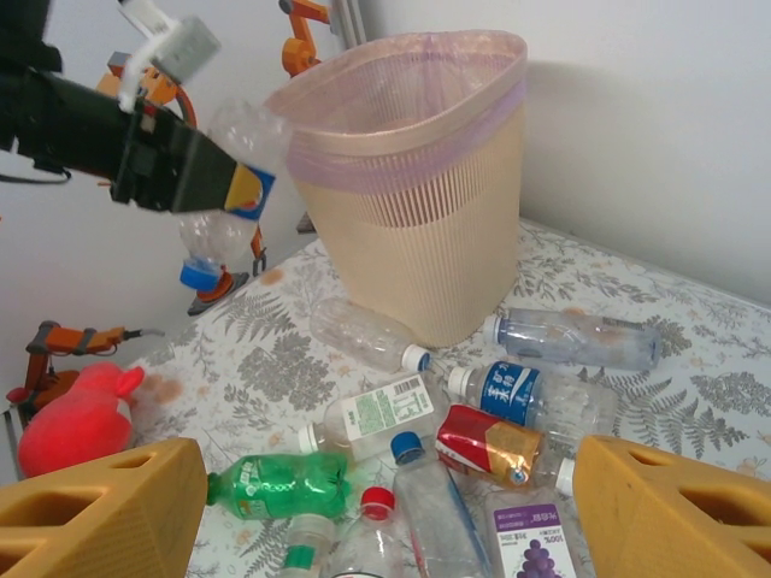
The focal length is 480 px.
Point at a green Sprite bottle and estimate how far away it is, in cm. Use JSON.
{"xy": [280, 484], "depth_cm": 44.8}
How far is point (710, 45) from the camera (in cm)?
48.1
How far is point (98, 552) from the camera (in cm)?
6.2
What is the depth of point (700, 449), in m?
0.440
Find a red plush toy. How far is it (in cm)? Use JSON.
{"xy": [84, 426], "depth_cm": 51.4}
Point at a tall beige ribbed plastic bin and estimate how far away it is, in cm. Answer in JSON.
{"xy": [405, 163], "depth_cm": 41.1}
